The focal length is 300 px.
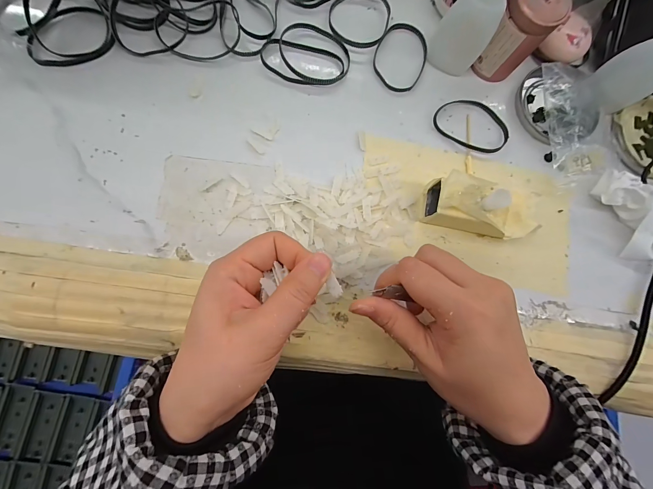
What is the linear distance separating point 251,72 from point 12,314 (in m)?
0.261

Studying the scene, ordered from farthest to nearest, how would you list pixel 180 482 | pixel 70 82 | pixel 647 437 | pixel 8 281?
pixel 647 437
pixel 70 82
pixel 8 281
pixel 180 482

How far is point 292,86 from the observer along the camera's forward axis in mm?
260

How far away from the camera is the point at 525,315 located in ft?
0.835

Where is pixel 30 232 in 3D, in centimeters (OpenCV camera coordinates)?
(-22.3, -0.9, 22.3)

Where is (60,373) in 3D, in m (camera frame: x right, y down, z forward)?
(-0.414, 0.201, 0.462)

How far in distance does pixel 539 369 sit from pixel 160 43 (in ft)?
1.315

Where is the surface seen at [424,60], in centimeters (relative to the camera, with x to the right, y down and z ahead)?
(9.2, -17.3, 27.8)

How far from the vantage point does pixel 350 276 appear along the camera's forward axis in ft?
0.792

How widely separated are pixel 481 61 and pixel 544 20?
0.179ft

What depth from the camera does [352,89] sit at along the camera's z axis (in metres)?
0.267

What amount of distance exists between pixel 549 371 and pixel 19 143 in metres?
0.431

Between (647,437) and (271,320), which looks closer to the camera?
(271,320)

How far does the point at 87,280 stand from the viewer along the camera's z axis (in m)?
0.218

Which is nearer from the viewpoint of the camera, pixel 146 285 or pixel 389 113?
pixel 146 285

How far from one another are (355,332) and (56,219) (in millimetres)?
246

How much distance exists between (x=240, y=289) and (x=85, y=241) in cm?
15.1

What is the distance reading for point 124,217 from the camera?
9.14 inches

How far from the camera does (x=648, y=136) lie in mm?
296

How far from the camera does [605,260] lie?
0.275m

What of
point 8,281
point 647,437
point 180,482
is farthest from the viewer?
point 647,437

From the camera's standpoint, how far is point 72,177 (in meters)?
0.232

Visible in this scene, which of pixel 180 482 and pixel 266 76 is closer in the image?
pixel 180 482
